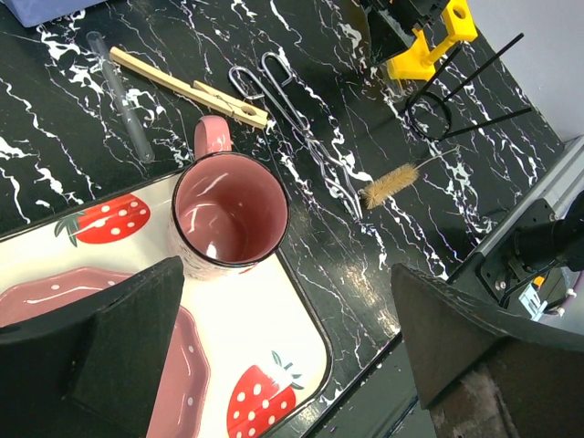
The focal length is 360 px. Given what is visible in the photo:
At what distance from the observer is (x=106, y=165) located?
1.144 feet

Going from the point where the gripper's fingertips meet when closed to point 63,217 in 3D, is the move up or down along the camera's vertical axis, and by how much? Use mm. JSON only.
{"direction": "up", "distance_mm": 24}

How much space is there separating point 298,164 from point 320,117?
0.076 metres

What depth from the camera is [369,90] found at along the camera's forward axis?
49.2 cm

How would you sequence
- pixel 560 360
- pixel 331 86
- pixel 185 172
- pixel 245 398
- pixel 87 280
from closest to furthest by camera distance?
pixel 560 360 → pixel 185 172 → pixel 87 280 → pixel 245 398 → pixel 331 86

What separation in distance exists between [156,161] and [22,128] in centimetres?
12.2

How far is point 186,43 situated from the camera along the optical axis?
0.412m

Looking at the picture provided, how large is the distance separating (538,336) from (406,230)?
397 millimetres

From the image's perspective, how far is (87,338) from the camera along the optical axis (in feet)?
0.253

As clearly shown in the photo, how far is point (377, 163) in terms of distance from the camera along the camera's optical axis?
467 mm

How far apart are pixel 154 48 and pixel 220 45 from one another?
0.077 meters

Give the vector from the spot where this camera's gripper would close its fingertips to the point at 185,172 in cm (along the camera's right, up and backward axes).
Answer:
(-7.4, 5.5, -10.0)

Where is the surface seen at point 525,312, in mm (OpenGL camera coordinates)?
(324, -126, -492)

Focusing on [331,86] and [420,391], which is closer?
[420,391]

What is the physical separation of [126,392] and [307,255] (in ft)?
1.018

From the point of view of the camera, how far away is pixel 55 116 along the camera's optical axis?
343mm

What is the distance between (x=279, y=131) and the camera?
427 mm

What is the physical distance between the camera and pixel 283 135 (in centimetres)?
42.7

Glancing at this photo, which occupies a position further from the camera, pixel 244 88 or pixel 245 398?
pixel 244 88

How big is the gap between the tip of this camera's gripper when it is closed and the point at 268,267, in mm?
226

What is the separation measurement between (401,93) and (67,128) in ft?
1.395

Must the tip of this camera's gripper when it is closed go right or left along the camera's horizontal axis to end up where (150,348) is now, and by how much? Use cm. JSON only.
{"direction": "left", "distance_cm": 4.4}

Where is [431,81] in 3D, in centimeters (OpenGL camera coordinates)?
(19.0, 19.4, -48.8)

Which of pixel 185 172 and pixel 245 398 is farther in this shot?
pixel 245 398

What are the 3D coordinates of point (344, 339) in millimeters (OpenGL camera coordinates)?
(56, -130, -392)

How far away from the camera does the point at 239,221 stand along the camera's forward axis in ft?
1.190

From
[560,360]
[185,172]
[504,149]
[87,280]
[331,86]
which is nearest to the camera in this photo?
[560,360]
